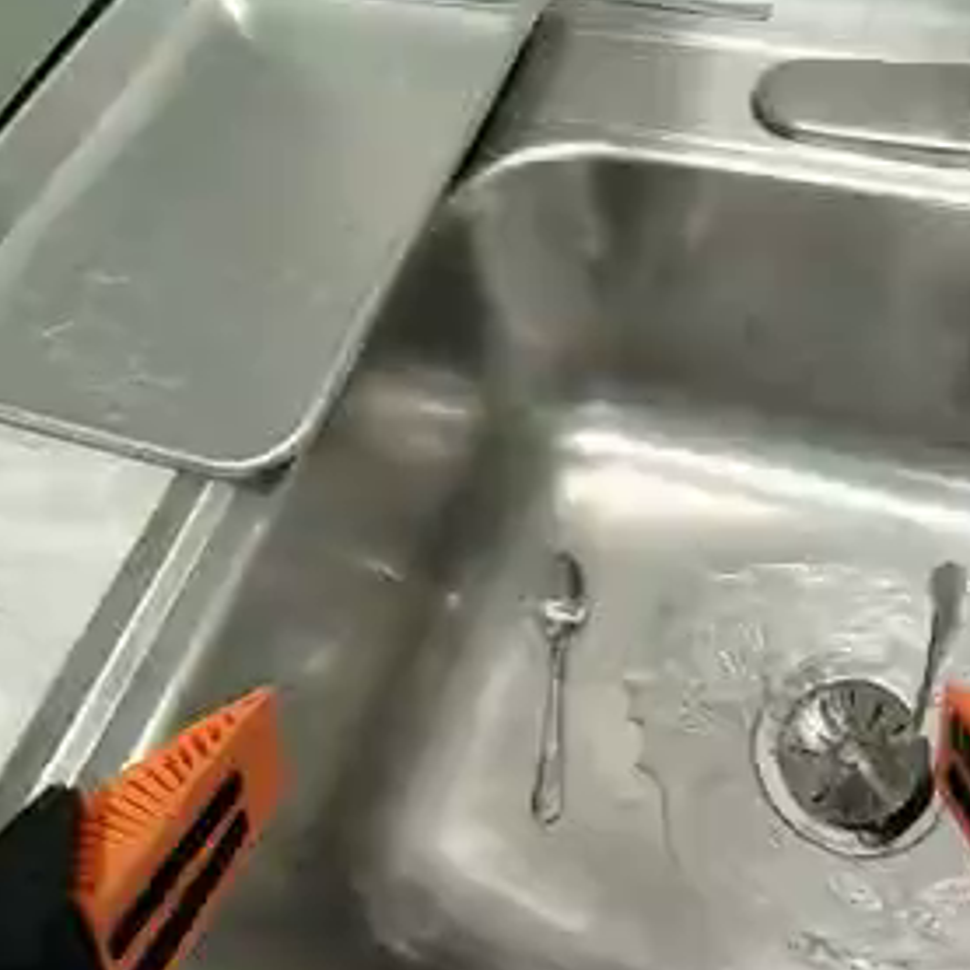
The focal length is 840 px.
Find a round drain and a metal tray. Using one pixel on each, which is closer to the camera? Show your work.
Round drain: at (845, 782), depth: about 48.0 cm
Metal tray: at (155, 271), depth: about 39.4 cm
Comparison: 39.4 < 48.0
Closer: metal tray
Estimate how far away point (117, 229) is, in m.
0.409
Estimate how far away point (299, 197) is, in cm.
40.8
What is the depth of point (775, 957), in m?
0.445
